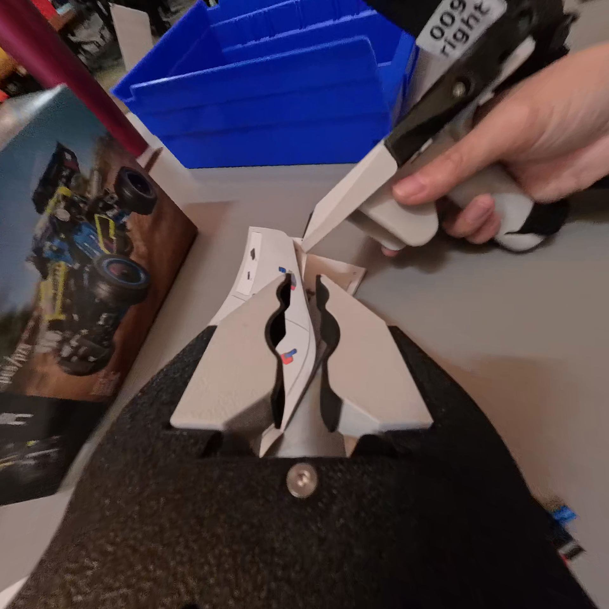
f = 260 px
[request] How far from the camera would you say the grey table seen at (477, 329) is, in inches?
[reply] 6.6 inches
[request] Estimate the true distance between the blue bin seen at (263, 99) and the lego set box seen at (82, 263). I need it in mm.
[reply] 206 millimeters
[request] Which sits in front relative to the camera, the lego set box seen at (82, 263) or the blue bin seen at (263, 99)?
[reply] the lego set box
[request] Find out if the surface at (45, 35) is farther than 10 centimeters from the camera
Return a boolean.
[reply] true
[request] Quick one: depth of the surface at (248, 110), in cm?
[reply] 24.8 centimeters
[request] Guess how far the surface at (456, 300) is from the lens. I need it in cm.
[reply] 17.9 centimeters
